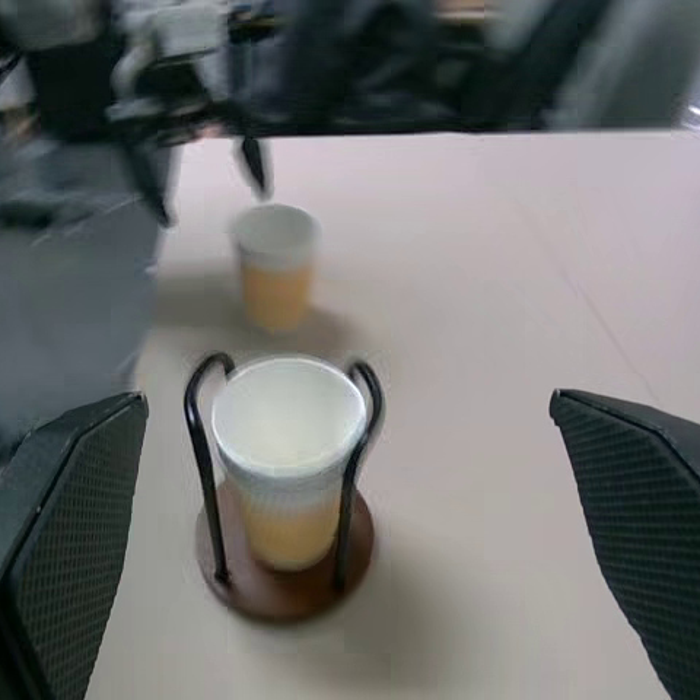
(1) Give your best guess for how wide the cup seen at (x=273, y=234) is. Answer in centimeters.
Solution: The width of the cup seen at (x=273, y=234) is 5.2 cm.
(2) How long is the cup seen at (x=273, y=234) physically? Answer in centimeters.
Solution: The longest visible dimension of the cup seen at (x=273, y=234) is 9.9 cm.
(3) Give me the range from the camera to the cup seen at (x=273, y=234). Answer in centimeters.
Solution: The camera sees the cup seen at (x=273, y=234) at a depth of 42.6 cm.
